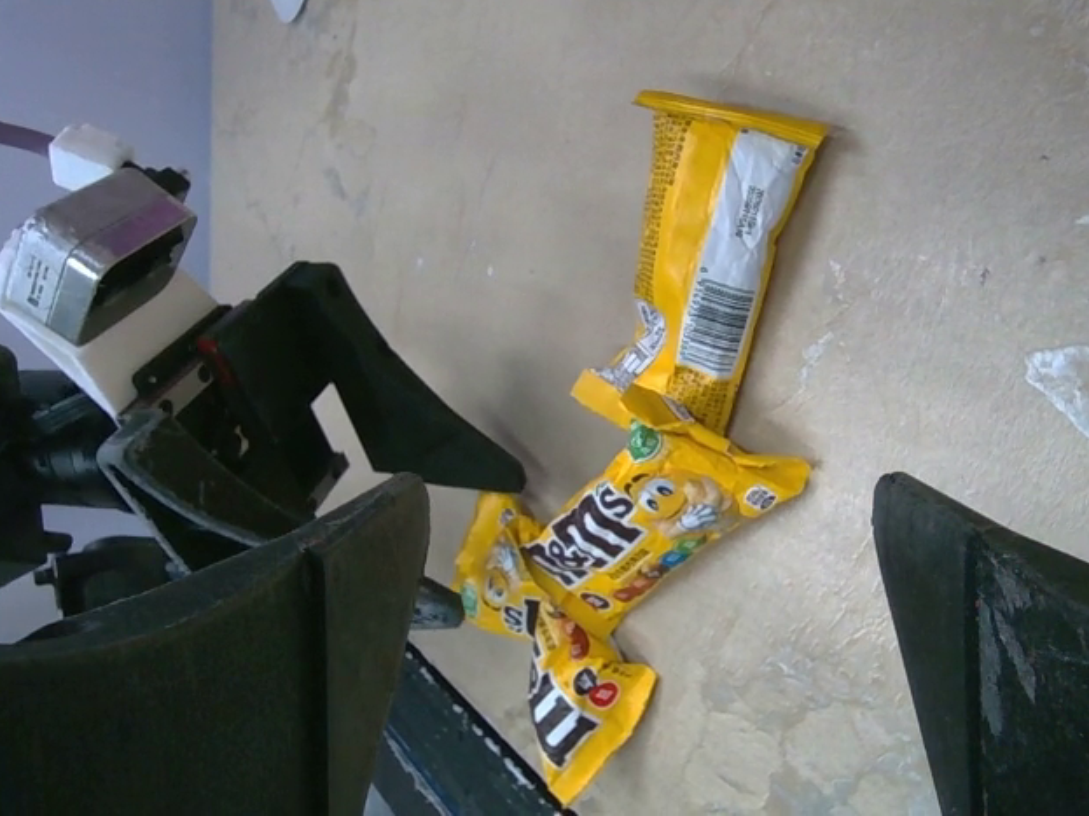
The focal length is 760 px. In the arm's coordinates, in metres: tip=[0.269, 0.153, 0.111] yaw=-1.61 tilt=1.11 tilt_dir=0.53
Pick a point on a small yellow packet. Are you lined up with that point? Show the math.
Small yellow packet: pixel (591, 689)
Spot straight below the gripper: (910, 451)
Gap right in the picture ≈ -0.125 m
Gap up in the picture ≈ -0.103 m
Picture right, in the arm's axes = (cos(yaw), sin(yaw)) = (cos(-1.61), sin(-1.61)) = (-0.039, -0.999)
Picture up, in the arm's axes = (-sin(yaw), cos(yaw)) = (0.999, -0.039)
Move = gap right * picture right + gap up * picture up = -0.125 * (-0.039, -0.999) + (-0.103) * (0.999, -0.039) = (-0.098, 0.129) m
Goal = tip + move = (0.269, 0.153) + (-0.098, 0.129) = (0.171, 0.282) m
Distance to move = sqrt((-0.098)^2 + 0.129^2) = 0.162 m
Lined up (within 0.02 m)? 0.162 >= 0.02, so no
